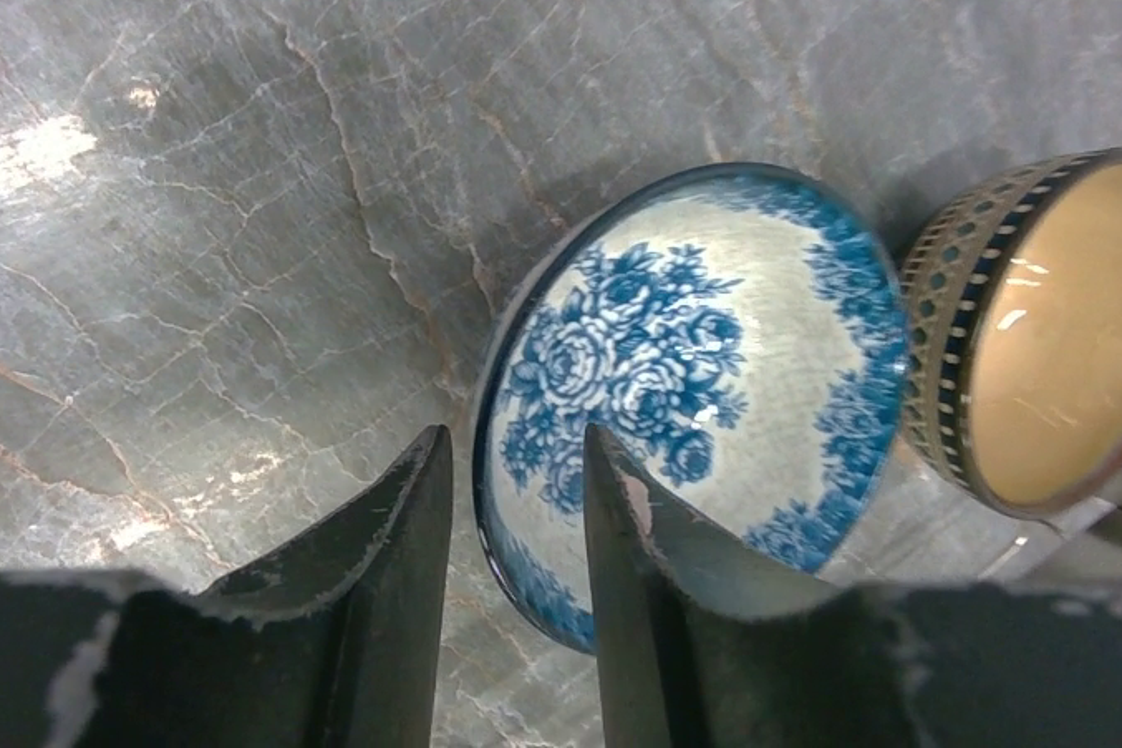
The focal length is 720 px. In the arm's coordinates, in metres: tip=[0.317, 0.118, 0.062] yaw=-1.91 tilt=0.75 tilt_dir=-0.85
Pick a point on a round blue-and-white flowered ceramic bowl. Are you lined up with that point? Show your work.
Round blue-and-white flowered ceramic bowl: pixel (701, 332)
Spot straight below the gripper: (438, 380)
Error right in the image ~ 0.074 m
Error up in the image ~ 0.010 m
Image right, in the arm's axes = (cos(yaw), sin(yaw)) = (cos(-1.91), sin(-1.91)) = (-0.333, -0.943)
Image up, in the arm's axes = (-sin(yaw), cos(yaw)) = (0.943, -0.333)
Move = error right * image right + error up * image up = 0.074 * (-0.333, -0.943) + 0.010 * (0.943, -0.333) = (-0.015, -0.073) m
New position = tip + move = (0.317, 0.118) + (-0.015, -0.073) = (0.302, 0.045) m
Distance to move = sqrt((-0.015)**2 + (-0.073)**2) = 0.075 m
Lined up (within 0.02 m)? 0.075 >= 0.02, so no
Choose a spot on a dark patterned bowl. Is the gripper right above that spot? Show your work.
Dark patterned bowl: pixel (1058, 259)
Spot straight below the gripper: (438, 380)
Error right in the image ~ 0.202 m
Error up in the image ~ 0.027 m
Image right, in the arm's axes = (cos(yaw), sin(yaw)) = (cos(-1.91), sin(-1.91)) = (-0.333, -0.943)
Image up, in the arm's axes = (-sin(yaw), cos(yaw)) = (0.943, -0.333)
Move = error right * image right + error up * image up = 0.202 * (-0.333, -0.943) + 0.027 * (0.943, -0.333) = (-0.042, -0.199) m
New position = tip + move = (0.317, 0.118) + (-0.042, -0.199) = (0.275, -0.081) m
Distance to move = sqrt((-0.042)**2 + (-0.199)**2) = 0.203 m
Lined up (within 0.02 m)? 0.203 >= 0.02, so no
